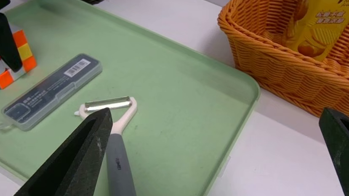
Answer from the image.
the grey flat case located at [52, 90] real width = 4 cm
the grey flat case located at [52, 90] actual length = 12 cm
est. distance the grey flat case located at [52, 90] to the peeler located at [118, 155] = 12 cm
